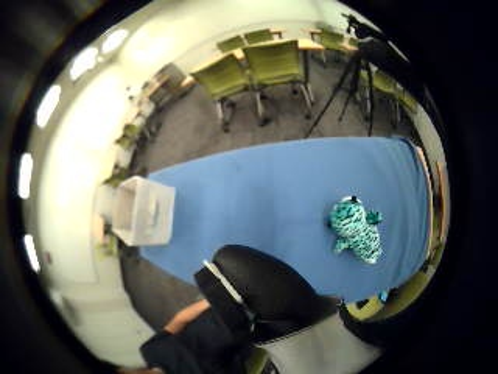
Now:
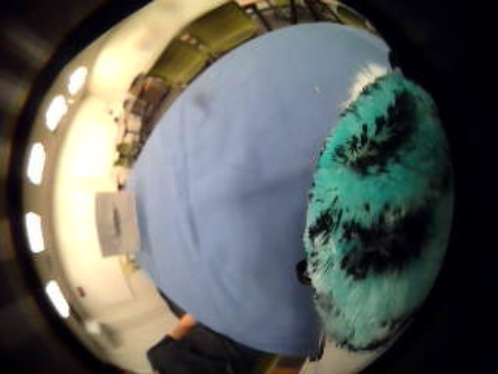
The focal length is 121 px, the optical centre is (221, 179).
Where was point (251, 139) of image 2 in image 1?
[310, 190]
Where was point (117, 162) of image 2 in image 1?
[118, 141]
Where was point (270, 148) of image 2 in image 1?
[316, 196]
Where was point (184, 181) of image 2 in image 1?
[267, 197]
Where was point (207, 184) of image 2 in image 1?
[286, 203]
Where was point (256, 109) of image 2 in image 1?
[314, 179]
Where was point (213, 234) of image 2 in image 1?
[285, 226]
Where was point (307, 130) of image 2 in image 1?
[329, 194]
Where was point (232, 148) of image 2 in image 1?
[301, 191]
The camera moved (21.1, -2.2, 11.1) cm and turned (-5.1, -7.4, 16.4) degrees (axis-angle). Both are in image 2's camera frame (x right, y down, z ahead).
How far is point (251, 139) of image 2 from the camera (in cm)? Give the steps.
Match in image 1: (310, 190)
Lens distortion: too large to triangulate
Depth by eye ≈ 10.6 cm
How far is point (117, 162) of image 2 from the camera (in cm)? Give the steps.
Match in image 1: (118, 141)
Lens distortion: too large to triangulate
Depth by eye ≈ 213.9 cm
